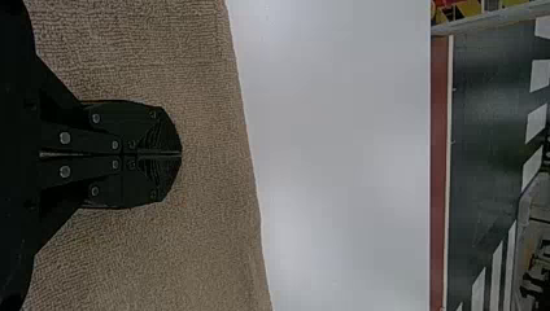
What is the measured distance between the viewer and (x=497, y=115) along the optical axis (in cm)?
368.5

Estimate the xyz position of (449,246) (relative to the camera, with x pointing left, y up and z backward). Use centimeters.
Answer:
(-182.9, -97.4, -292.1)

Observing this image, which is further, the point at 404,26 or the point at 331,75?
the point at 404,26

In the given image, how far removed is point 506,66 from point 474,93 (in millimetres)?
1307

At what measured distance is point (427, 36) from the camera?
0.442 meters

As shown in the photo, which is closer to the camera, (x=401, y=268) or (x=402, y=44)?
(x=402, y=44)

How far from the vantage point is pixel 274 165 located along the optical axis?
0.268 meters

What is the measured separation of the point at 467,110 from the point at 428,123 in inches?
120.50

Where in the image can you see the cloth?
(195, 78)

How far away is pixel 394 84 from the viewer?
393 mm

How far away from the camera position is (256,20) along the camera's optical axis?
23.9 centimetres

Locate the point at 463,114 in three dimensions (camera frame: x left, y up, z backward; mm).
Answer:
(-1946, 409, -2873)

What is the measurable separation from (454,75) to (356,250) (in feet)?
9.494

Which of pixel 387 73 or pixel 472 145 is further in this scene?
pixel 472 145

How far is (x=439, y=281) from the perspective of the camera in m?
2.819

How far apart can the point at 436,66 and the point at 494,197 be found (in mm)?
2710

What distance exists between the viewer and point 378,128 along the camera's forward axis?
0.378m

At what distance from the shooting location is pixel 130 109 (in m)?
0.154
